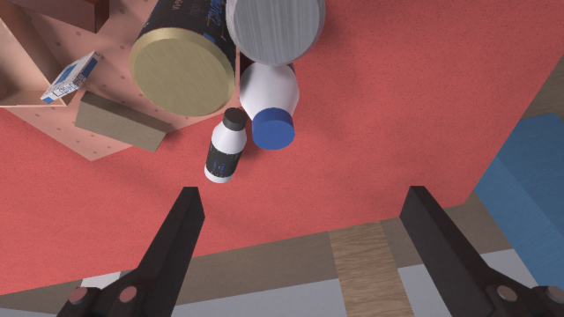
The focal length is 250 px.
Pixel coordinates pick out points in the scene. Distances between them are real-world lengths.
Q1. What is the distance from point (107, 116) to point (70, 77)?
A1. 7 cm

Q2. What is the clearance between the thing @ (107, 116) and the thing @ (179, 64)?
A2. 13 cm

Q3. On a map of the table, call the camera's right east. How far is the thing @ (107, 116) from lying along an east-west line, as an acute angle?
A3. 39 degrees

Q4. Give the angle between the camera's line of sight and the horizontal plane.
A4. 39 degrees

